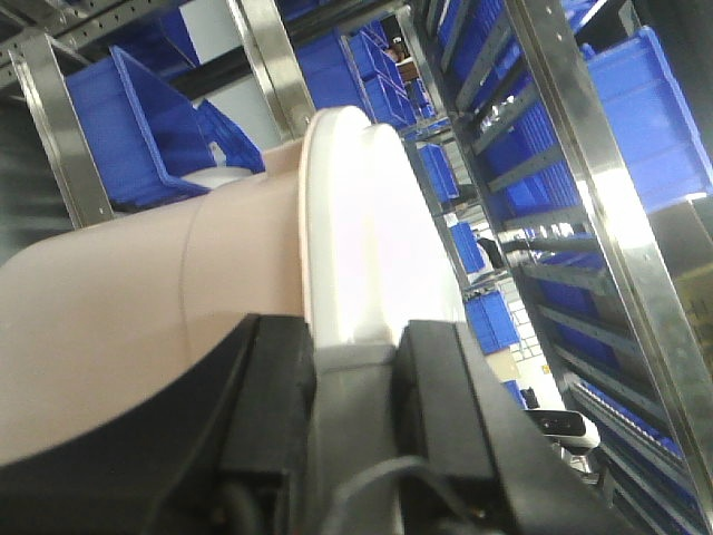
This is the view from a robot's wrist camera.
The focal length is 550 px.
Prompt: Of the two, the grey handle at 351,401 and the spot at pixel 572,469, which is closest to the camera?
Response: spot at pixel 572,469

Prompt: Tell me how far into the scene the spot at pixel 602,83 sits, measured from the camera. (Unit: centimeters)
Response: 107.5

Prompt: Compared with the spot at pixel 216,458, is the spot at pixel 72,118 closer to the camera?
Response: Nope

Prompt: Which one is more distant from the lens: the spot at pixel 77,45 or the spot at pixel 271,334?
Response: spot at pixel 77,45

